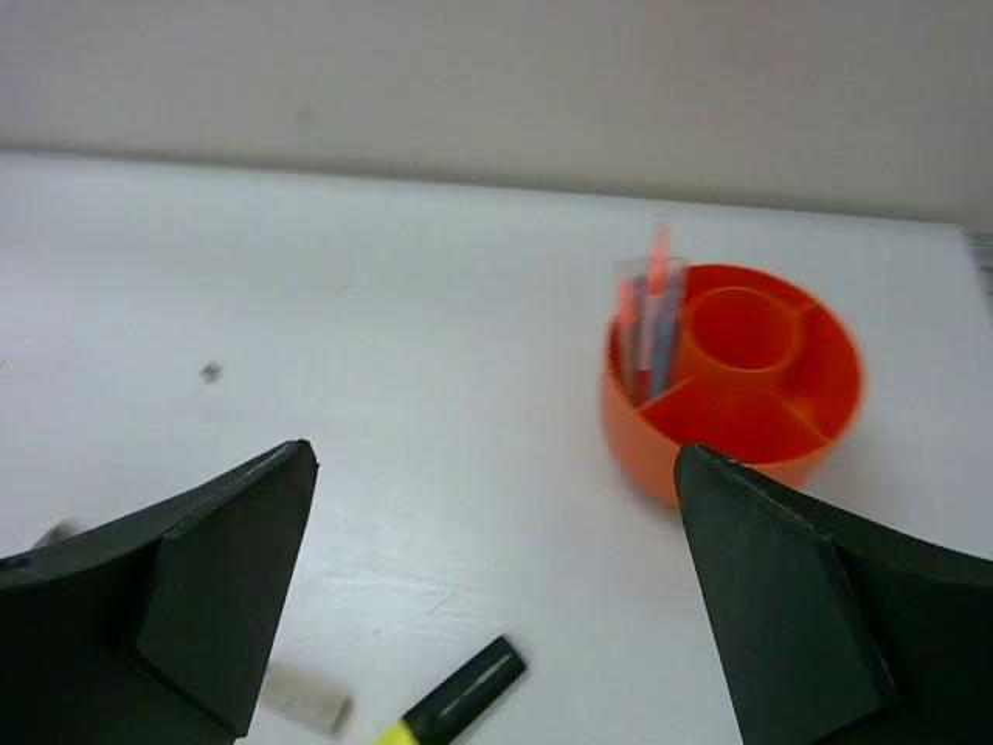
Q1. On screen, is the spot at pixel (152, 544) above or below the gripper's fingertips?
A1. below

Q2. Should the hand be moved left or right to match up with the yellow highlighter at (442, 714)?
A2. left

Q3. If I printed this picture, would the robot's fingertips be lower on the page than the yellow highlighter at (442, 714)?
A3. no

